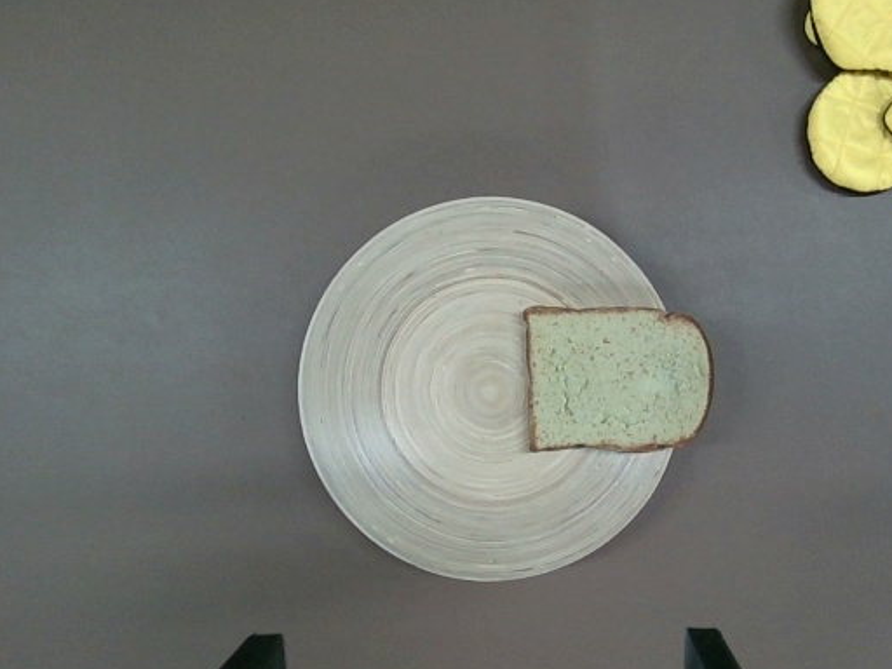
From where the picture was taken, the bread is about 0.52 m away.
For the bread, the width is 0.14 m.
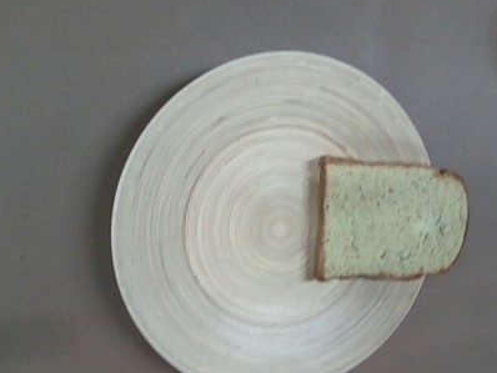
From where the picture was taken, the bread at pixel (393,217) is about 0.45 m away.
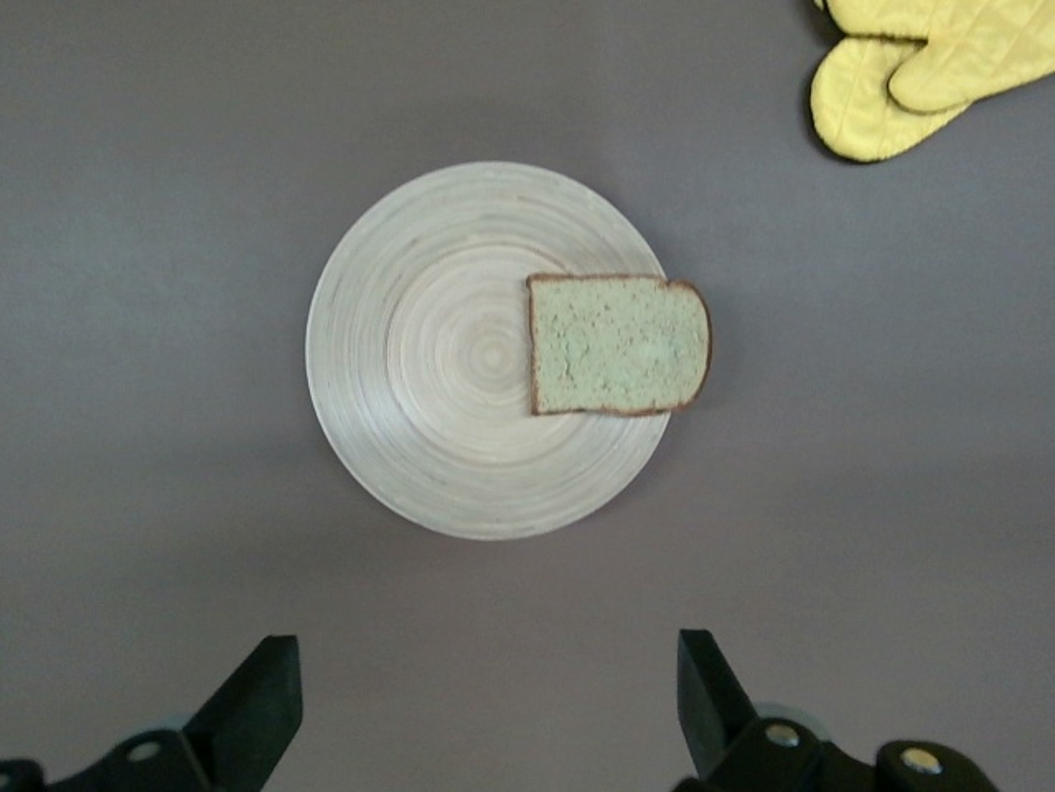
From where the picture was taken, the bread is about 0.50 m away.
